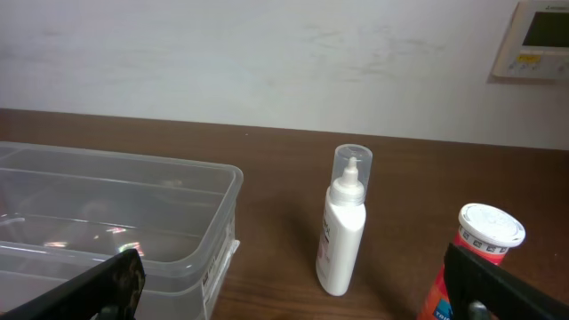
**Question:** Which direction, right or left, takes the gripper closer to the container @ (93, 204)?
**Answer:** left

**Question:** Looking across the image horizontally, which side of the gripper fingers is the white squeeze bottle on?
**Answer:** right

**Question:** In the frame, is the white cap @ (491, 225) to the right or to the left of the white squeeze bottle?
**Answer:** right

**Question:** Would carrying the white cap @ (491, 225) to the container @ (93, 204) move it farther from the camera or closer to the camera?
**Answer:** farther

